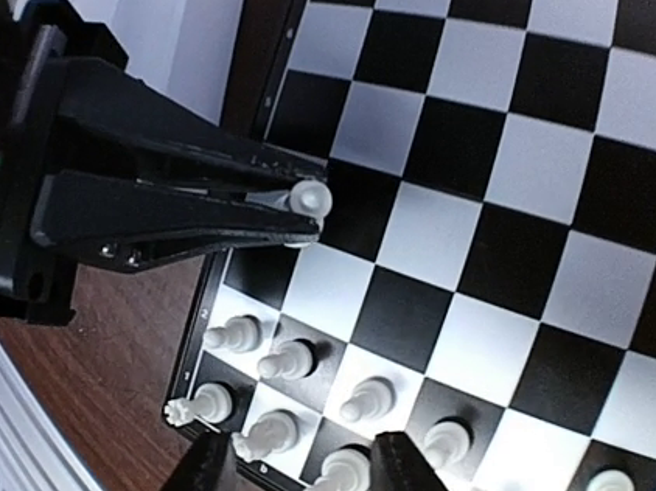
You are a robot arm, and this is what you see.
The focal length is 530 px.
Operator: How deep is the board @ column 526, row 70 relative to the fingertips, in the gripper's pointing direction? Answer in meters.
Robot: 0.109 meters along the approach axis.
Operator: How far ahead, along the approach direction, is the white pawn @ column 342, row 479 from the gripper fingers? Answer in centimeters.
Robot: About 4.8 centimeters, forward only.
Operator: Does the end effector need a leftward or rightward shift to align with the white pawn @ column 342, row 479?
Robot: Right, no doubt.
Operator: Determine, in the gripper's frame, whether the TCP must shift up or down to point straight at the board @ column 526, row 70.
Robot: The gripper should go up.
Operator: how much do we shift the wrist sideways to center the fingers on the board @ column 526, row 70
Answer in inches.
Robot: Roughly 3.1 inches right for the board @ column 526, row 70.
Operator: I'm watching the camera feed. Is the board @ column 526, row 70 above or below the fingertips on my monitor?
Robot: In the photo, the board @ column 526, row 70 is above the fingertips.
